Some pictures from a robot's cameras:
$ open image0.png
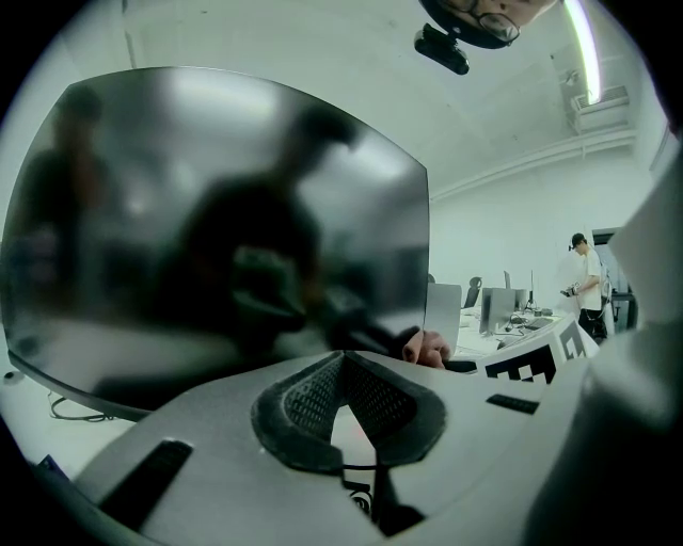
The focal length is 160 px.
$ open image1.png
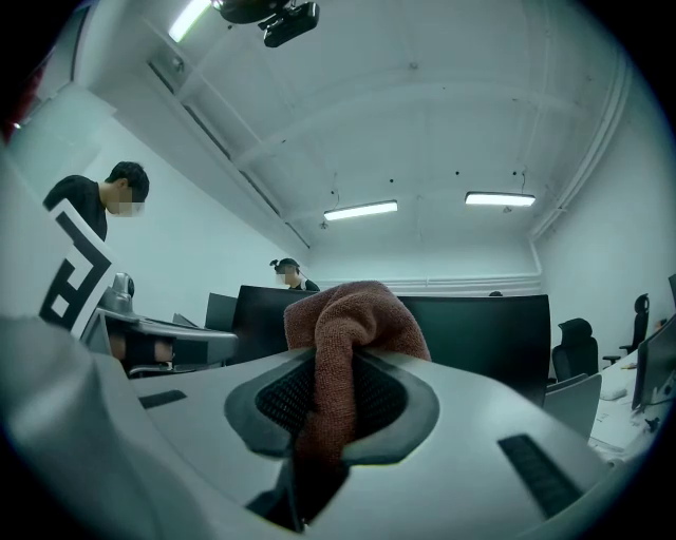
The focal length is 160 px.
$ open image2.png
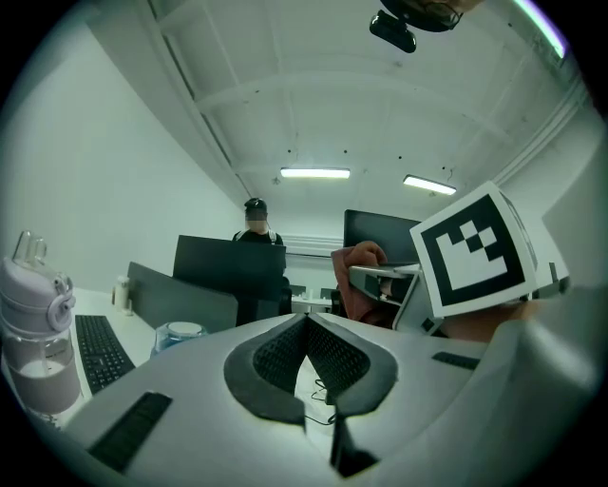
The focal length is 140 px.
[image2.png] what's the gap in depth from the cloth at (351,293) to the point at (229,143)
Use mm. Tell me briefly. 2170 mm behind.
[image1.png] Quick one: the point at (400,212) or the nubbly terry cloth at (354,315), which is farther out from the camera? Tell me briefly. The point at (400,212) is further.
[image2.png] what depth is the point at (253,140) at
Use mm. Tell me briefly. That's 2303 mm.
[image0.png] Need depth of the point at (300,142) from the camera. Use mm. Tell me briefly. Roughly 136 mm.
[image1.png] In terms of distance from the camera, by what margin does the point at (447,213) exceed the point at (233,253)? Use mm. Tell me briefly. Around 359 mm deeper.
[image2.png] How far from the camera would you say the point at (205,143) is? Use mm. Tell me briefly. That's 1937 mm.
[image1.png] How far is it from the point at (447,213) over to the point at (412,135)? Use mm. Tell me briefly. Close to 1607 mm.
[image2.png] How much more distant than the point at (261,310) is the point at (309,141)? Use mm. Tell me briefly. The point at (309,141) is farther by 1736 mm.
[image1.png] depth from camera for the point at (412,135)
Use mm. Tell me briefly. The point at (412,135) sits about 1637 mm away.
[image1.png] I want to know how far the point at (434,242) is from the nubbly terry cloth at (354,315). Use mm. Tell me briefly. I'd say 3452 mm.
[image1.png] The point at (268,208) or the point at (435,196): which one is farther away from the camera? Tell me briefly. Farther: the point at (268,208)
